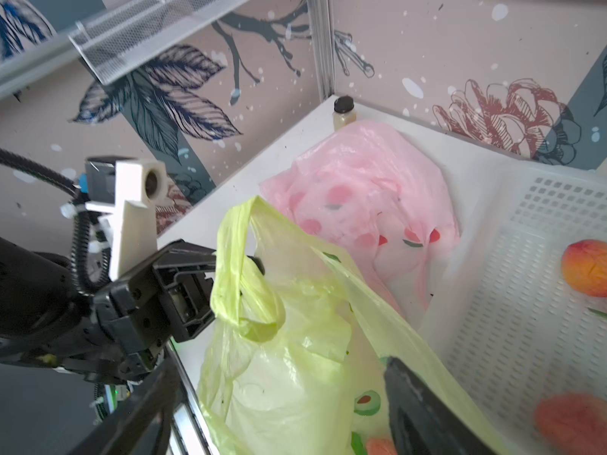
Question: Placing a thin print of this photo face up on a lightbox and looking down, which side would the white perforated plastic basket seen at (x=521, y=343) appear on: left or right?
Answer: right

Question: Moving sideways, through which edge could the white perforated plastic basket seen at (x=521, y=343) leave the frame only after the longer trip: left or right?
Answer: left

